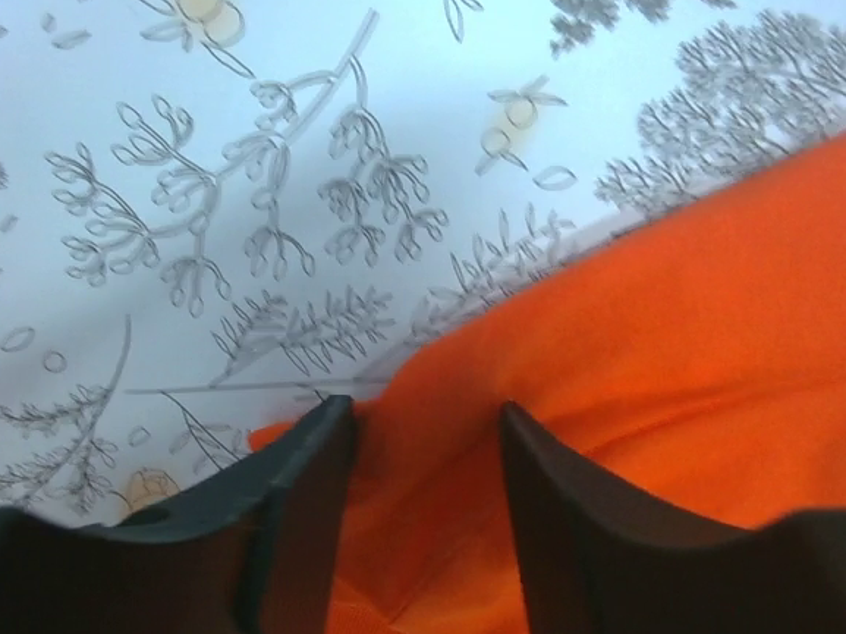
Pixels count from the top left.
the orange cloth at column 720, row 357 distance (gripper tips) ... 0.074 m
